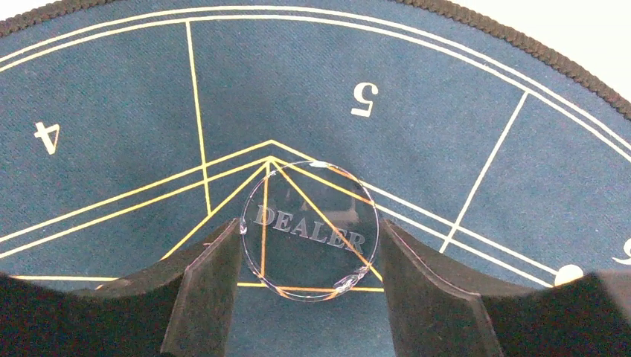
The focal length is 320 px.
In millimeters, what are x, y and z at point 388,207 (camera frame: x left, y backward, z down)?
(-34, -152, 12)

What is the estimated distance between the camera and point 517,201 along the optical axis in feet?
0.502

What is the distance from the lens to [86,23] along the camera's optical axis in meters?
0.152

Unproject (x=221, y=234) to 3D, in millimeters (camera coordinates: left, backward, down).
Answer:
(35, -117, 19)

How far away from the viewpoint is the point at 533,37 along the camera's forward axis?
15.8 centimetres

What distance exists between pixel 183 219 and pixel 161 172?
2.5 centimetres

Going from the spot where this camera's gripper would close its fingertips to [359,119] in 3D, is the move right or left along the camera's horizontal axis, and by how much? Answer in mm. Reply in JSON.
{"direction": "right", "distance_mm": 23}

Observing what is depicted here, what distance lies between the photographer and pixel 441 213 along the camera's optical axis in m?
0.152

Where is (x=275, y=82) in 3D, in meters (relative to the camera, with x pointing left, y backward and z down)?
(0.020, -0.153, -0.047)

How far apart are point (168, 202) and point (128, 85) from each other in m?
0.059

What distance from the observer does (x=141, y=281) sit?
75mm

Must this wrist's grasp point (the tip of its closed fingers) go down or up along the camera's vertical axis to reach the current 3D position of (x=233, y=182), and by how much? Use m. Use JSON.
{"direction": "up", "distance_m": 0.018}

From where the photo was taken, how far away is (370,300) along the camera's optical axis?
0.151 m

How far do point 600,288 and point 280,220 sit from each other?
126 millimetres

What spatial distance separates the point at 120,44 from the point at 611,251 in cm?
25.6

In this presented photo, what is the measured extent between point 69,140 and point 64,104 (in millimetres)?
17

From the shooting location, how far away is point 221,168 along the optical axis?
151mm

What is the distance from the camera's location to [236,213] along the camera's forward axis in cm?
15.1

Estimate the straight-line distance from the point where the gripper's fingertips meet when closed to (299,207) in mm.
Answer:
9

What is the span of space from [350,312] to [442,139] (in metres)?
0.094

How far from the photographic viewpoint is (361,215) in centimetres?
15.1

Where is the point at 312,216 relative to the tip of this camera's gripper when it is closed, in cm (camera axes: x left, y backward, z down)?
(0.0, -0.1, -0.2)
